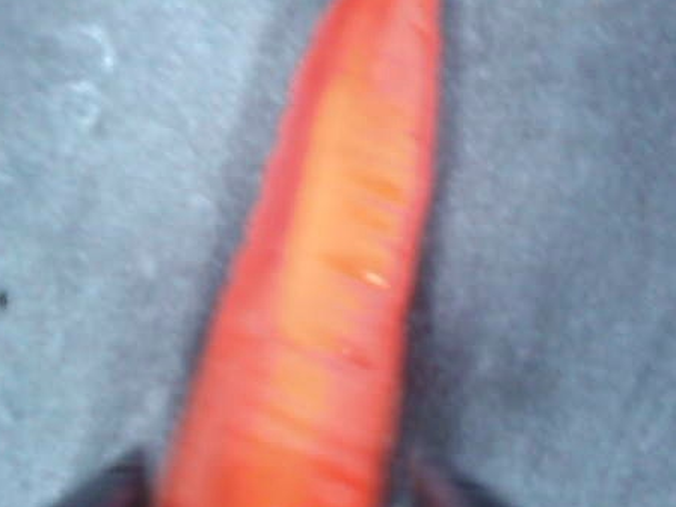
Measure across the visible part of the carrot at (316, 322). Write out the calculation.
Physical span ≈ 3.4 cm
Endpoints: (217, 304), (404, 338)
Span in the image = sqrt((404 - 217)^2 + (338 - 304)^2) = 190 px
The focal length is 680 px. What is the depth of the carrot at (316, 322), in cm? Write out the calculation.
Distance = focal length * physical span / span in the image = 680 * 3.4 / 190 = 12.2 cm
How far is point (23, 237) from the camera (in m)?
0.151
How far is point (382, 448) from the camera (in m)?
0.118
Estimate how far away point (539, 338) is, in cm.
13.8
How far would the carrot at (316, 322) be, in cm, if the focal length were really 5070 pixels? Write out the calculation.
Distance = focal length * physical span / span in the image = 5070 * 3.4 / 190 = 90.7 cm
